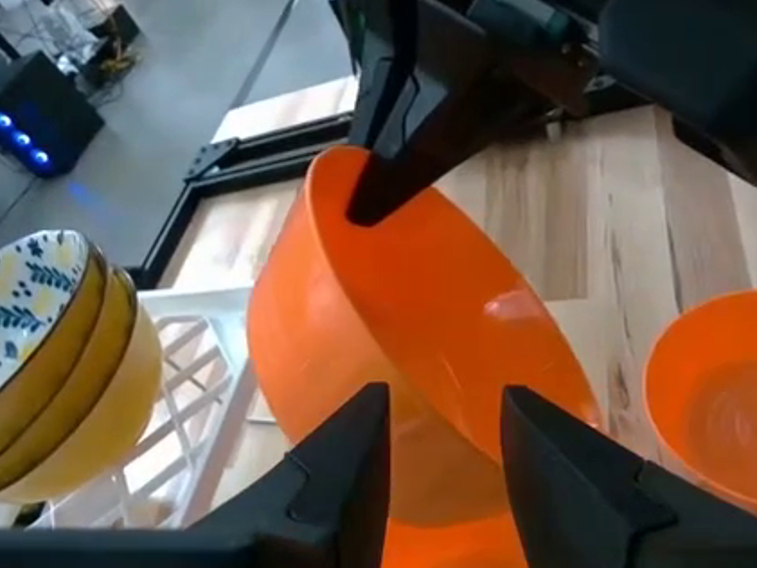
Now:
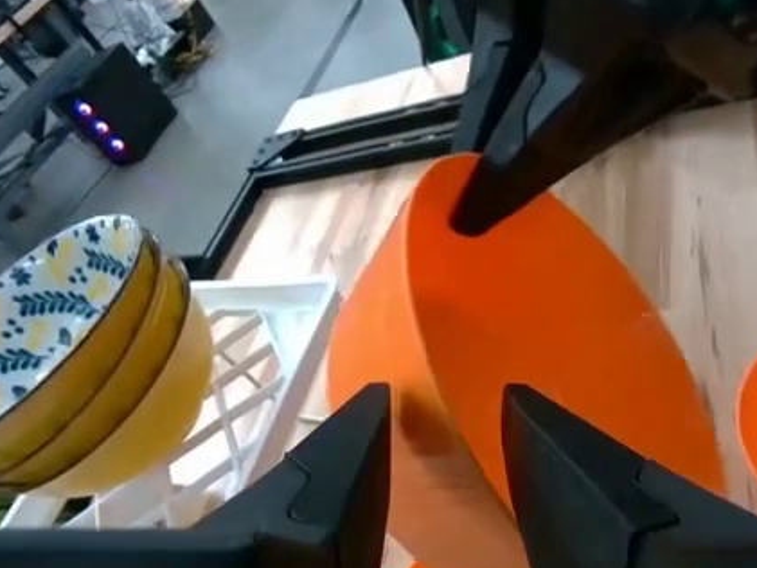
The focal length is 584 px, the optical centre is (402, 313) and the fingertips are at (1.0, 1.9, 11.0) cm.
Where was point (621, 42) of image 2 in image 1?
[477, 62]
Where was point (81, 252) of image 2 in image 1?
[24, 267]
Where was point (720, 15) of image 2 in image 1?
[552, 44]
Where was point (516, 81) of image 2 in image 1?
[397, 92]
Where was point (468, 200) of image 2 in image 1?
[360, 195]
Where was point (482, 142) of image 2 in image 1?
[370, 145]
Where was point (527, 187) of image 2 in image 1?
[411, 183]
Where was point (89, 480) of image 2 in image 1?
[43, 487]
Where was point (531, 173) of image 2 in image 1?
[412, 171]
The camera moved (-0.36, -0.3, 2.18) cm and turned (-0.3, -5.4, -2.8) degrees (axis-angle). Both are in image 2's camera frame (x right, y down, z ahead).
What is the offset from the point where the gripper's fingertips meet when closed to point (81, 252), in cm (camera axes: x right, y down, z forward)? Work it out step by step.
In image 1: (24, 267)
Lens distortion: small, but the point shifts too little to triangulate reliably
Estimated depth ≈ 26.9 cm
Right of the camera = (x - centre x) × depth / focal length = (81 - 402) × 26.9 / 584 = -14.8 cm
Down from the camera = (y - centre y) × depth / focal length = (252 - 313) × 26.9 / 584 = -2.8 cm
From the fingertips = (right, down, depth) - fingertips = (-14.8, -2.8, 26.9) - (1.0, 1.9, 11.0) = (-15.8, -4.7, 15.9) cm
If I closed now, would that point be between the fingertips? no
